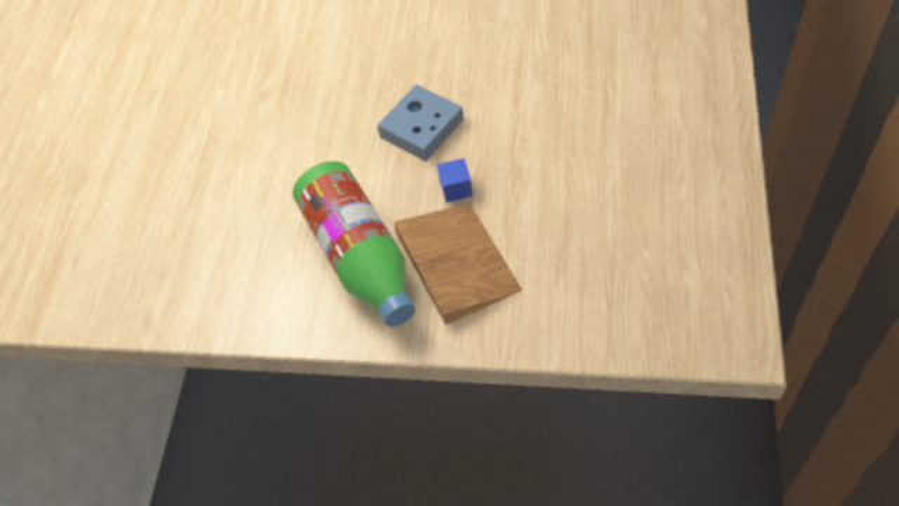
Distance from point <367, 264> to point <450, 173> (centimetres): 14.3
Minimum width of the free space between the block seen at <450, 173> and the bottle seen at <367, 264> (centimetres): 7.0
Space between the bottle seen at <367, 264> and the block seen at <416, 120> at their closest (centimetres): 6.7
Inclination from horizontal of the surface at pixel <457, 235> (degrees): 15
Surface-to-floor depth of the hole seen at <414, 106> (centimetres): 1.1
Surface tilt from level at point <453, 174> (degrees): 1
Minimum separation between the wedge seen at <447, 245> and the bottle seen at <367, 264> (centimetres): 0.9
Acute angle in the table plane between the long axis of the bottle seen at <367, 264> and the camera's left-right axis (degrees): 62
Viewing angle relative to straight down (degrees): 34
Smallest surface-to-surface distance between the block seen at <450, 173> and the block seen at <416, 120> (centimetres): 2.9
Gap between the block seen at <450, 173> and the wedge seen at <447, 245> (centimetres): 0.7
